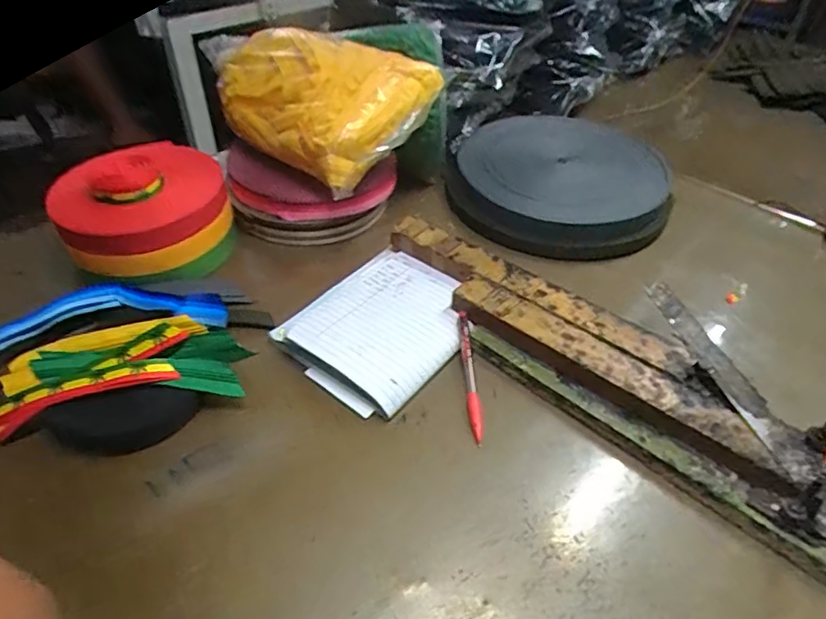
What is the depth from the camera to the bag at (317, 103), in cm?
63.8
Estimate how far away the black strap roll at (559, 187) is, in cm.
70.1
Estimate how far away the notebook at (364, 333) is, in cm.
53.8
